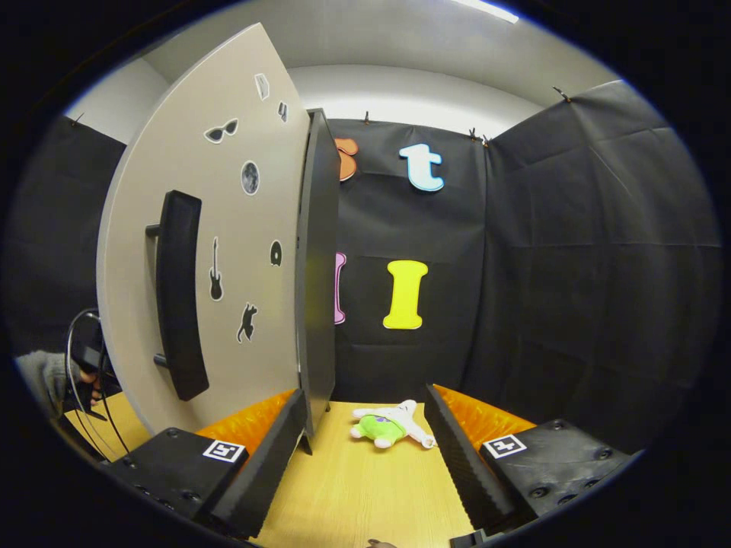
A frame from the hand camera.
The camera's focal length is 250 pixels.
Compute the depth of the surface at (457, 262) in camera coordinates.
0.799m

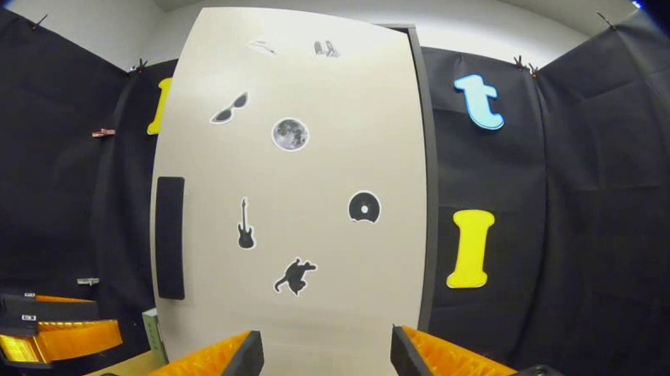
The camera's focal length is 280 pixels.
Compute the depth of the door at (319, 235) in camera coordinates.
0.268m

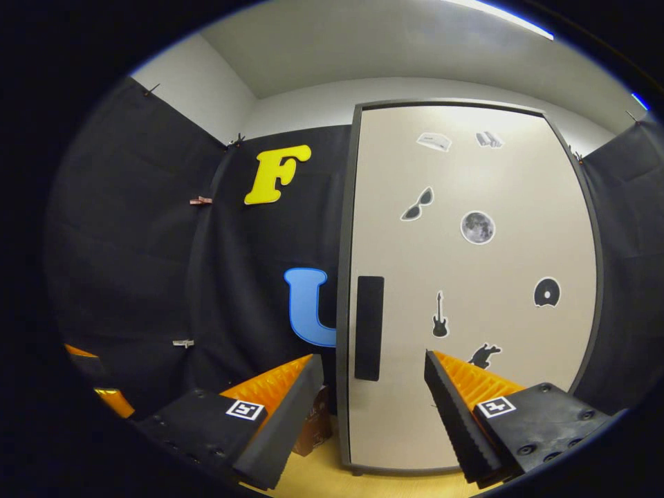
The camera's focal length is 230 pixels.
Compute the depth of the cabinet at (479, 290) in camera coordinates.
0.223m

